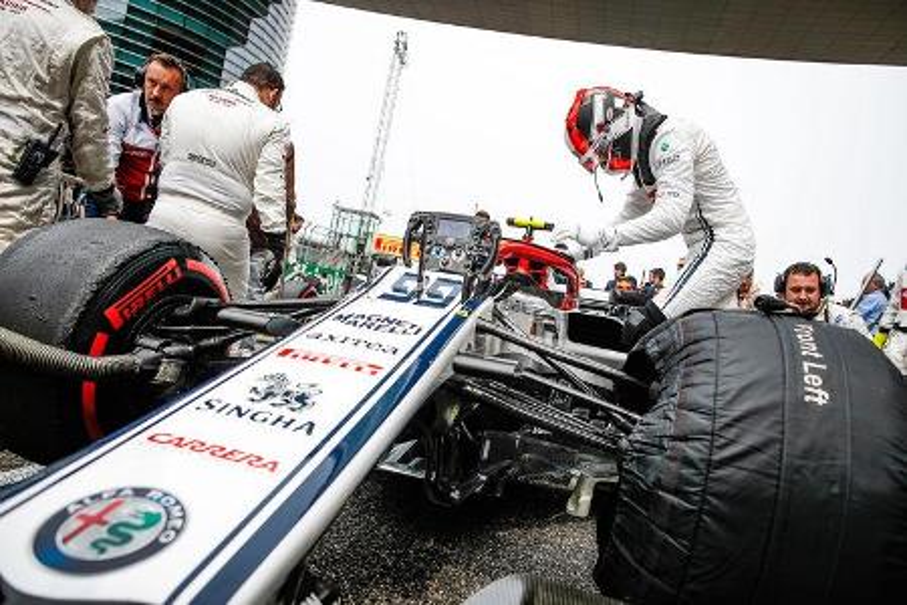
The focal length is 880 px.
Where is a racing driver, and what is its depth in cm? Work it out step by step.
Pixel: (662, 200)
Edge pixels: (595, 87), (724, 307)
Apparent size = √((724 - 595)² + (307 - 87)²) = 255 px
Physical size ≈ 85.5 cm
Distance from the camera = focal length · physical size / apparent size = 880 · 85.5 / 255 = 295.1 cm
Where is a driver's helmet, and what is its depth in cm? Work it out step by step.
Pixel: (601, 130)
Edge pixels: (595, 87), (607, 170)
Apparent size = √((607 - 595)² + (170 - 87)²) = 84 px
Physical size ≈ 30.0 cm
Distance from the camera = focal length · physical size / apparent size = 880 · 30.0 / 84 = 314.3 cm
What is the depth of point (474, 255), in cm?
243.0
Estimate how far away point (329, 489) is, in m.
1.536
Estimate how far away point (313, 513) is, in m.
1.493
